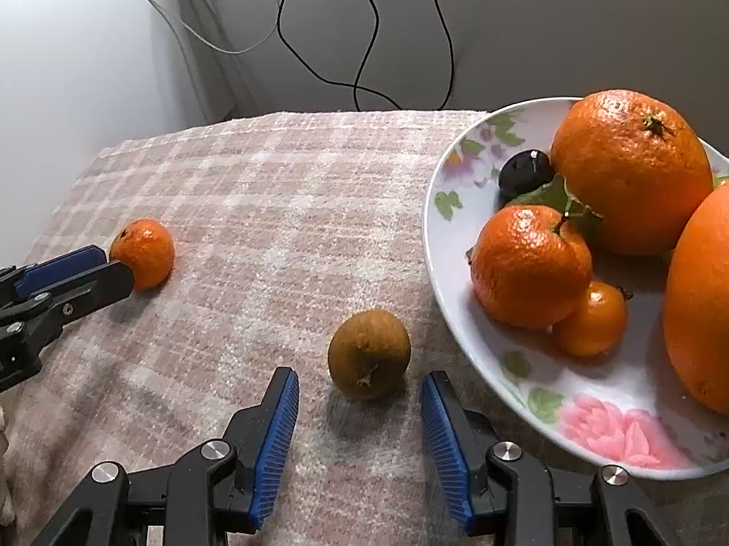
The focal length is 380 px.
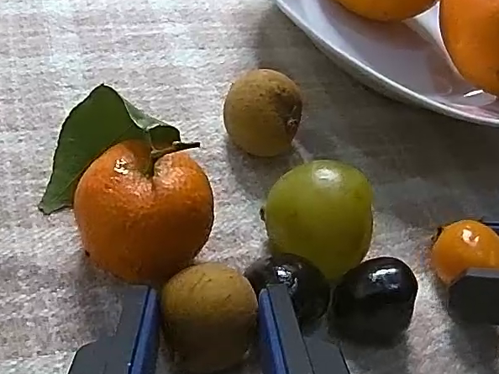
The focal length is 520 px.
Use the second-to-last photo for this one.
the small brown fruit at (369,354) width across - 2.8 cm
